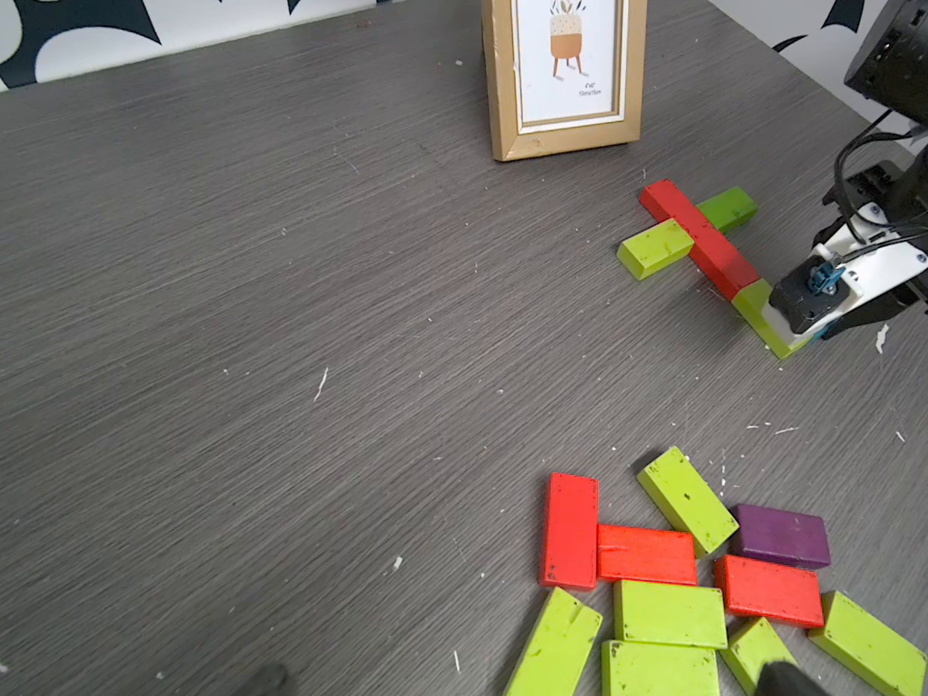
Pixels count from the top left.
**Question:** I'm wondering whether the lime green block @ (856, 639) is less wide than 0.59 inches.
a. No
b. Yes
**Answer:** a

